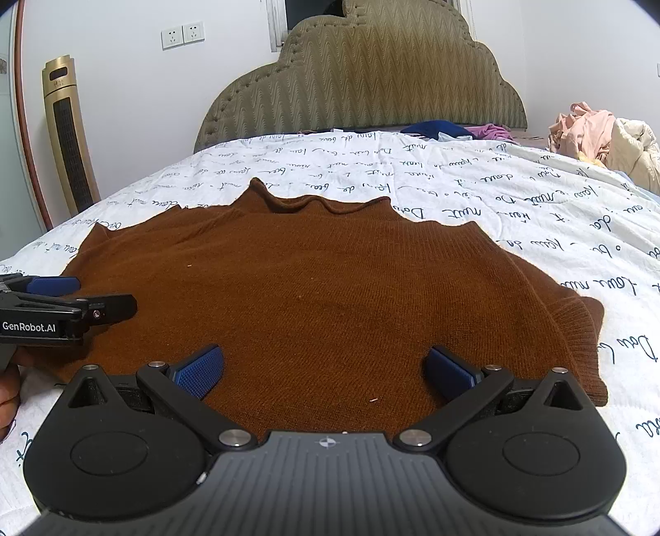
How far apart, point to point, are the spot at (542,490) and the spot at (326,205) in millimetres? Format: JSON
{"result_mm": 295}
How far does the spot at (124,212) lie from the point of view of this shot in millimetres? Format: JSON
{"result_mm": 358}
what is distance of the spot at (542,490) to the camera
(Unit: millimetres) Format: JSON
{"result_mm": 34}
